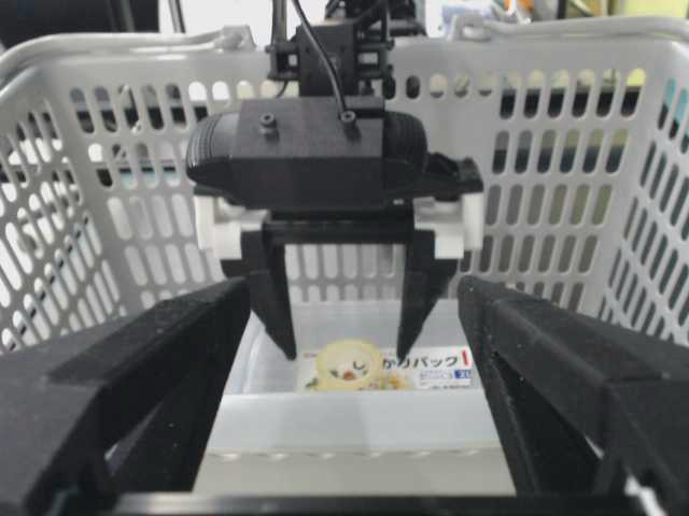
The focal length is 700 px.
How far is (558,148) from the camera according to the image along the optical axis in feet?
1.340

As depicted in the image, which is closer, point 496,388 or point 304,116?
point 496,388

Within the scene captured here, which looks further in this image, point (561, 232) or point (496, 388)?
point (561, 232)

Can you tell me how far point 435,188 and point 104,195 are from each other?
0.789 feet

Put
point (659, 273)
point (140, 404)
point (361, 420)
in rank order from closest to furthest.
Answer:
point (140, 404) < point (361, 420) < point (659, 273)

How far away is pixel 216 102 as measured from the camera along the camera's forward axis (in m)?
0.397

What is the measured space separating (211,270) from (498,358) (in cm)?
37.9

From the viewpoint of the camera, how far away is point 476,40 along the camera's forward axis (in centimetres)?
36.9

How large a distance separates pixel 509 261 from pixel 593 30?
6.32 inches

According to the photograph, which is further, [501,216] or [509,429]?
[501,216]

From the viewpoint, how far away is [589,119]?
39.5 centimetres

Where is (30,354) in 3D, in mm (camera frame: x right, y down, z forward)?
(-42, 12, 96)

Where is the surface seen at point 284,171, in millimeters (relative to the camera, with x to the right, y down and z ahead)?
(-20, -35, 255)

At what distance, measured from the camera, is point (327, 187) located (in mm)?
259

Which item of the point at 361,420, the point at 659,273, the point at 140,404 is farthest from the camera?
the point at 659,273

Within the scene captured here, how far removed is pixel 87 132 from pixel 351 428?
0.282 meters

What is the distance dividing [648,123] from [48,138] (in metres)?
0.337

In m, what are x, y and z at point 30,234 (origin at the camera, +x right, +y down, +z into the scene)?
(-0.166, -0.018, 0.376)

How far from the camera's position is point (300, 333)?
0.478 m

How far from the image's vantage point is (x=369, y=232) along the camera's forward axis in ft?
1.022

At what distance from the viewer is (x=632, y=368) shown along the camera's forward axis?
0.296 ft

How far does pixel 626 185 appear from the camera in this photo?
16.41 inches

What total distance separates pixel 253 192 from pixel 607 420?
199mm
